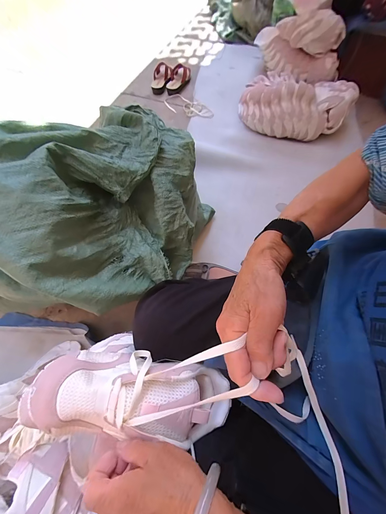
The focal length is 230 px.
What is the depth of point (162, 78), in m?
1.230
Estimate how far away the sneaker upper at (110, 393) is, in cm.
29.1
